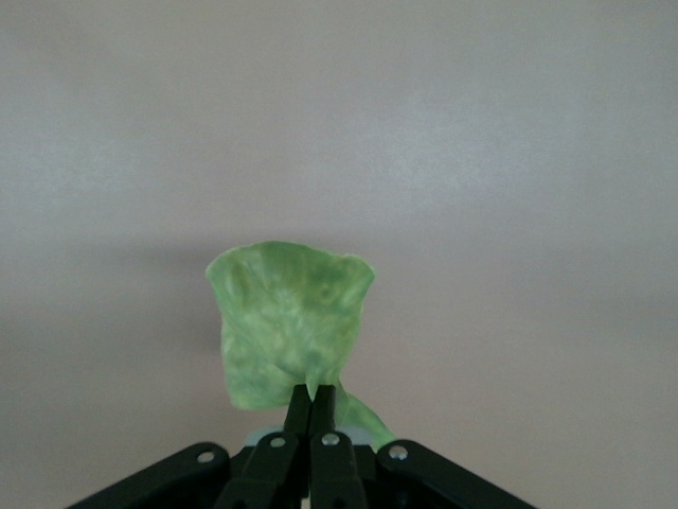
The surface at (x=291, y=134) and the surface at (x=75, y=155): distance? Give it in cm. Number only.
26.7
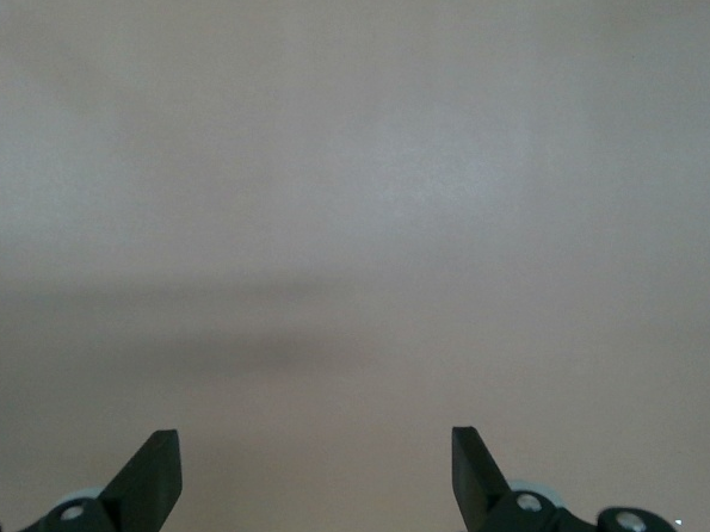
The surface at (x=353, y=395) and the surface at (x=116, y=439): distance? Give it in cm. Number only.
34.3
